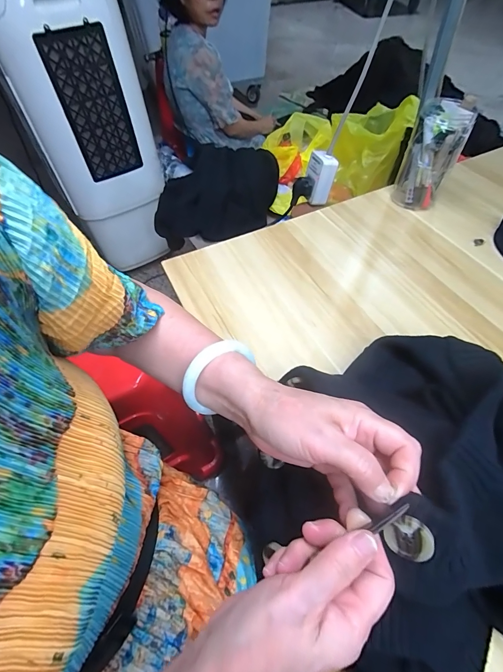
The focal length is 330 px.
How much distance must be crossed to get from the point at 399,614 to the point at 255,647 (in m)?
0.142

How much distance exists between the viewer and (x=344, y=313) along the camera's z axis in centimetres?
47.6

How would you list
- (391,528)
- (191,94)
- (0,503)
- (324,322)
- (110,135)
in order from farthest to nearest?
(191,94)
(110,135)
(324,322)
(391,528)
(0,503)

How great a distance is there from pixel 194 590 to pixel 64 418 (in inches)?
11.54

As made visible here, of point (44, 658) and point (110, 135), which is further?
point (110, 135)

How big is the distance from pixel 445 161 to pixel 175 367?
558 mm

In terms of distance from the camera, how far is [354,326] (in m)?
0.462

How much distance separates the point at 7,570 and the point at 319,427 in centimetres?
18.4

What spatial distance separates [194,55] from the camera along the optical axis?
1186 mm

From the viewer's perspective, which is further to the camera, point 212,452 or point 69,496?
point 212,452

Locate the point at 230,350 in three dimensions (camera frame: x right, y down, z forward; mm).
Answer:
(-18, 12, 277)

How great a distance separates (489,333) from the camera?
0.451 metres

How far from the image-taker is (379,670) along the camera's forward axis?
0.254m

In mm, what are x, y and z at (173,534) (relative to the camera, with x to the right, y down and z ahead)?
(-87, 219, 367)

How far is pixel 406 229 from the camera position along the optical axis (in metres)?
0.582

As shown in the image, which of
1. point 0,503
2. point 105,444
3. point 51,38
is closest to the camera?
point 0,503

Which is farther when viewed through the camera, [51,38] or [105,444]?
[51,38]

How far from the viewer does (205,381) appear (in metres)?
0.271

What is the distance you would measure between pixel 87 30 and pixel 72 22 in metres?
0.035

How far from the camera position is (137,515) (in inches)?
12.56

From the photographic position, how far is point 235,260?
0.543 meters

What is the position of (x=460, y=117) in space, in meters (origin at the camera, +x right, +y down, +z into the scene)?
(0.320, -0.335, 0.510)

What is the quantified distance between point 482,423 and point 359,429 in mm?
131
